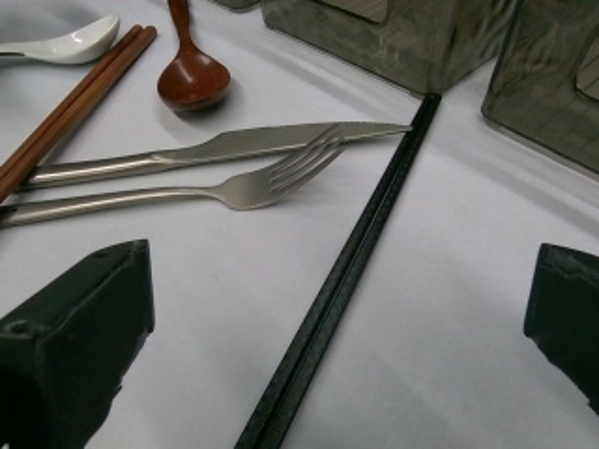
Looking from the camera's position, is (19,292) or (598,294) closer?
(598,294)

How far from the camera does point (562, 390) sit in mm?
125

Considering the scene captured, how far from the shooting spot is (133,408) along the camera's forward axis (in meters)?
0.130

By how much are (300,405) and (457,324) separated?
6.0 centimetres

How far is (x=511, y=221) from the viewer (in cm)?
16.6

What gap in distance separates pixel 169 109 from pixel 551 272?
0.688ft

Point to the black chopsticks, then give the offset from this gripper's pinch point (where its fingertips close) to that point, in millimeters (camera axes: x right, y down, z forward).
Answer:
(341,272), offset (8, 12, 45)

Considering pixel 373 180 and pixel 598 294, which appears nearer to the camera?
pixel 598 294

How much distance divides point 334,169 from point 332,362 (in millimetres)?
93

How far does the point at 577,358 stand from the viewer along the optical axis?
0.249 ft

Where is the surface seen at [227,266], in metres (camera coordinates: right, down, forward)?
(-0.029, 0.017, 0.163)

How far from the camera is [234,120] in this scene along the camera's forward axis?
22.4 cm

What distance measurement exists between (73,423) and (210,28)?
29.4 cm

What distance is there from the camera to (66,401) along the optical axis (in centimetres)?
6.0

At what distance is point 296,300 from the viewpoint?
0.151 m

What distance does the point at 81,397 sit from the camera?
0.207ft

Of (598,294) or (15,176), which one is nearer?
(598,294)

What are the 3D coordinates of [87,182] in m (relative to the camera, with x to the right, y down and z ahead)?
(-0.105, -0.021, 0.199)
